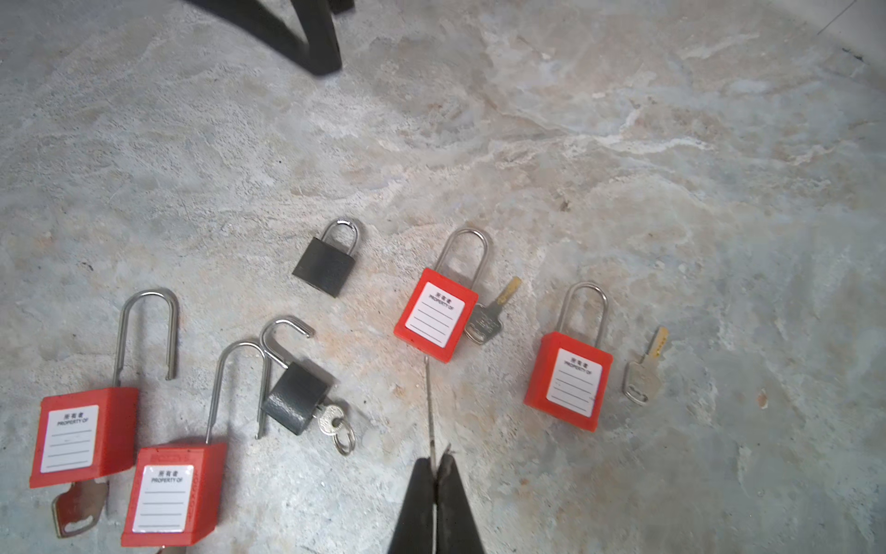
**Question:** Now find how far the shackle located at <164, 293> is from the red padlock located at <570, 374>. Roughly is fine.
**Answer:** ~27 centimeters

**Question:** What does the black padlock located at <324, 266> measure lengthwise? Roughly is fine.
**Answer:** ~5 centimeters

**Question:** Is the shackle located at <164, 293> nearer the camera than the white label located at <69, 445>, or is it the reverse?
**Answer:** The white label

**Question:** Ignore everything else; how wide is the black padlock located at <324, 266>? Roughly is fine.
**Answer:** ~3 centimeters

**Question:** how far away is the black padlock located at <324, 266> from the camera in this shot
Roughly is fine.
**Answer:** ~21 centimeters

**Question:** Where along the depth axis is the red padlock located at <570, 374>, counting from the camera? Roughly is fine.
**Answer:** ~19 centimeters

